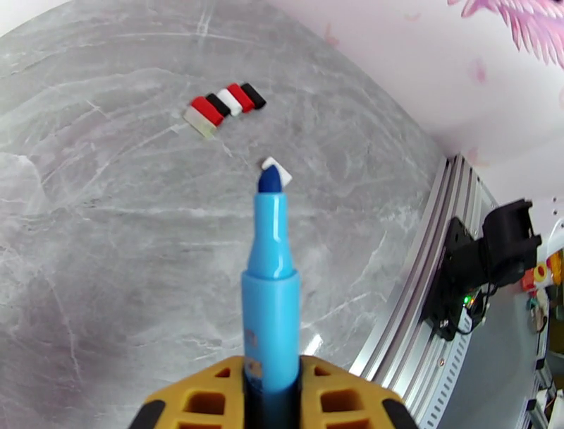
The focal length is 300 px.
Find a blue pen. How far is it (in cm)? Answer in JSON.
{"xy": [271, 280], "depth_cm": 6.6}
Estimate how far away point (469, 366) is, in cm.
31.1
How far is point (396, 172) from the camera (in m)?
0.40
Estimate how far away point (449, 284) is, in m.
0.34
